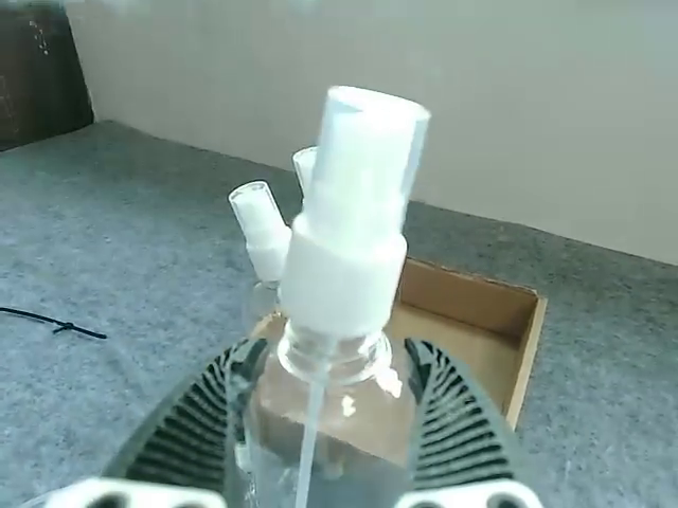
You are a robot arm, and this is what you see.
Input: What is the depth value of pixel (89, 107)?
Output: approx. 0.691 meters
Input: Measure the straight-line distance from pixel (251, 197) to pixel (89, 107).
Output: approx. 0.623 meters
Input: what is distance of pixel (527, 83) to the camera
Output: approx. 0.411 meters
